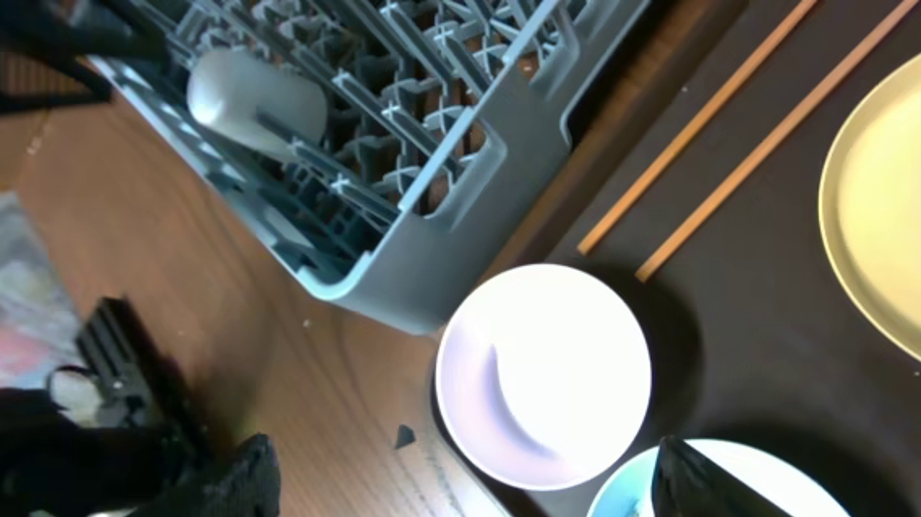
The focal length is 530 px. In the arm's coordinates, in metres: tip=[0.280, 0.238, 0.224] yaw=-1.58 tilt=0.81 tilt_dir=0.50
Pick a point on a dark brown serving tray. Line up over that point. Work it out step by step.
Dark brown serving tray: pixel (782, 378)
Going straight down, the gripper lands at: (630, 451)
Offset right in the image ≈ 0.071 m
Offset up in the image ≈ 0.037 m
Image right, in the arm's axes = (cos(yaw), sin(yaw)) = (cos(-1.58), sin(-1.58)) = (-0.009, -1.000)
Image up, in the arm's axes = (-sin(yaw), cos(yaw)) = (1.000, -0.009)
Move = offset right × image right + offset up × image up = 0.071 × (-0.009, -1.000) + 0.037 × (1.000, -0.009) = (0.036, -0.071) m
Goal = tip + move = (0.280, 0.238) + (0.036, -0.071) = (0.316, 0.167) m
Distance to move = √(0.036² + (-0.071)²) = 0.080 m
Lined up before moving (within 0.02 m)? 0.080 ≥ 0.02, so no
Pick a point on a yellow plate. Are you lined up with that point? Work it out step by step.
Yellow plate: pixel (902, 180)
Going straight down, the gripper lands at: (630, 451)
Offset right in the image ≈ 0.135 m
Offset up in the image ≈ 0.132 m
Image right, in the arm's axes = (cos(yaw), sin(yaw)) = (cos(-1.58), sin(-1.58)) = (-0.009, -1.000)
Image up, in the arm's axes = (-sin(yaw), cos(yaw)) = (1.000, -0.009)
Move = offset right × image right + offset up × image up = 0.135 × (-0.009, -1.000) + 0.132 × (1.000, -0.009) = (0.131, -0.136) m
Goal = tip + move = (0.280, 0.238) + (0.131, -0.136) = (0.411, 0.102) m
Distance to move = √(0.131² + (-0.136)²) = 0.189 m
Lined up (within 0.02 m)? 0.189 ≥ 0.02, so no
